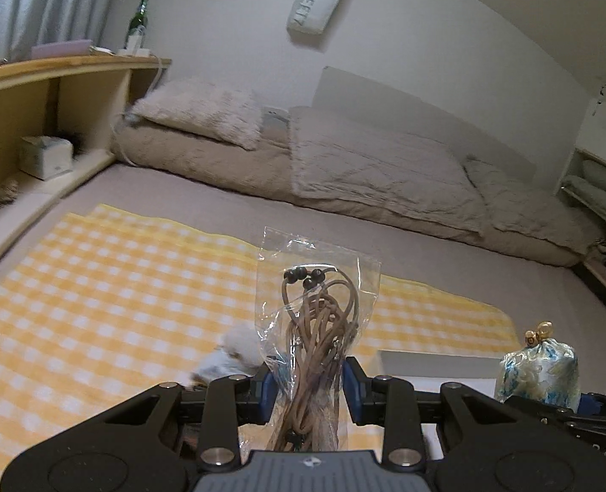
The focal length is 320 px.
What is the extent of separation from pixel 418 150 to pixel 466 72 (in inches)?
19.06

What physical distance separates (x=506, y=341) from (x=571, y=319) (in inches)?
18.86

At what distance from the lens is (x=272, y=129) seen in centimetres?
97.0

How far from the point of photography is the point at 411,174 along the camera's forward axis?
0.986 meters

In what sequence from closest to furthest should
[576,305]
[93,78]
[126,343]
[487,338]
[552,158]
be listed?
[126,343] < [487,338] < [93,78] < [576,305] < [552,158]

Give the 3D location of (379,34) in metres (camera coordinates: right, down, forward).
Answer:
(0.281, -0.831, 0.998)

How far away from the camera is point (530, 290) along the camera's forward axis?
2.802ft

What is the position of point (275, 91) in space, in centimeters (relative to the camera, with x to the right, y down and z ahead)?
(-10.6, -59.2, 109.9)

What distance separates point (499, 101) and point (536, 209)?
0.517m

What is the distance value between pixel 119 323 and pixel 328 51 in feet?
3.685

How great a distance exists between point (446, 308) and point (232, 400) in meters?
0.645

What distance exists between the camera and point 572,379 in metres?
0.130

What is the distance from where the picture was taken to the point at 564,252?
110.0cm

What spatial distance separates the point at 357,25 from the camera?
0.978 metres

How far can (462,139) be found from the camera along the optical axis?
4.052 ft

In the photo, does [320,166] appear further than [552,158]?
No

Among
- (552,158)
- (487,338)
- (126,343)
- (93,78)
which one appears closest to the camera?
(126,343)

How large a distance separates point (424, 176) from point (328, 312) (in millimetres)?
977

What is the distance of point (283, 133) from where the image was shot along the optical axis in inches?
38.45

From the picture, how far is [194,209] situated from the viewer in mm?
694

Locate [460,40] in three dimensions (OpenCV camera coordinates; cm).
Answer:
(63.4, -88.6, 99.7)

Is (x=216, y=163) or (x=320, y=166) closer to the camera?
(x=216, y=163)

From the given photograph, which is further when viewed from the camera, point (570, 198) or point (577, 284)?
point (570, 198)
